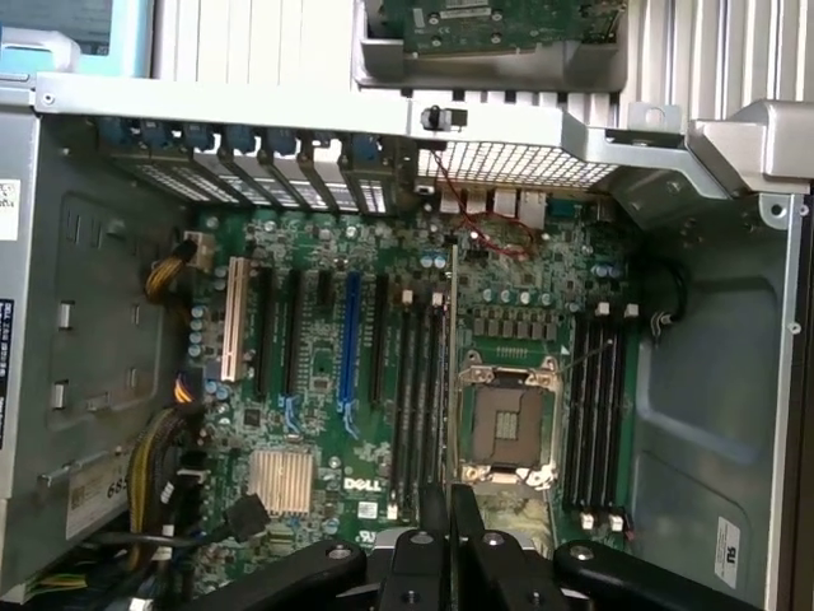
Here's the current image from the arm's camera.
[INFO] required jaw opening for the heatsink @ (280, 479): 4.3 cm.
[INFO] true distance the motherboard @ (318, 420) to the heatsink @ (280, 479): 4.8 cm.
